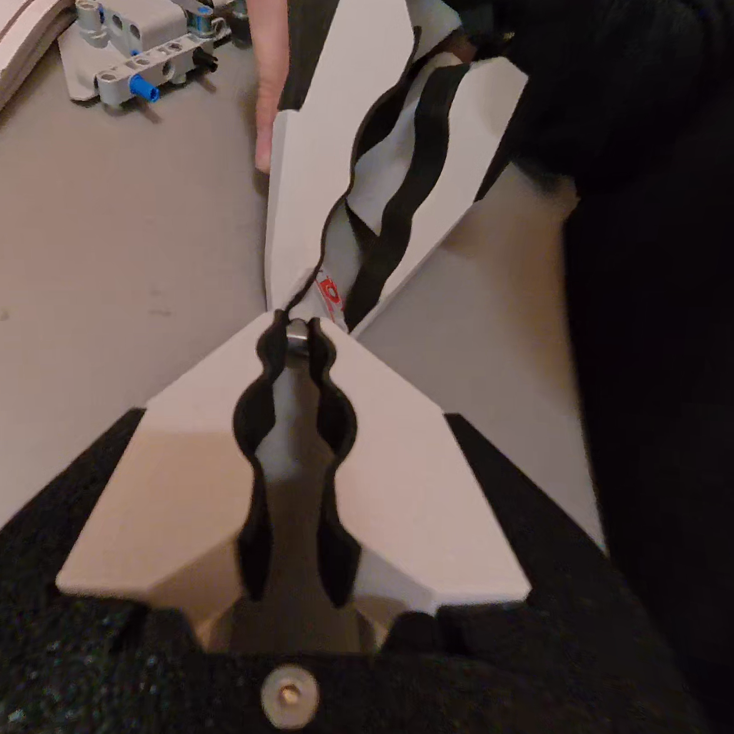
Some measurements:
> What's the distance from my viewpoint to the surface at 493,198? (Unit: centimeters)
approx. 27.6 cm
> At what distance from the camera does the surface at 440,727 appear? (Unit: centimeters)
approx. 4.9 cm
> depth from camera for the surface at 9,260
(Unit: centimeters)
approx. 12.0 cm
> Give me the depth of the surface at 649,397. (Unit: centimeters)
approx. 23.4 cm
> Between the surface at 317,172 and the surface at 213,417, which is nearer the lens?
the surface at 213,417
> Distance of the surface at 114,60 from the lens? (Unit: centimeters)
approx. 15.6 cm
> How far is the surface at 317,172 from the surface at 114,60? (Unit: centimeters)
approx. 9.3 cm
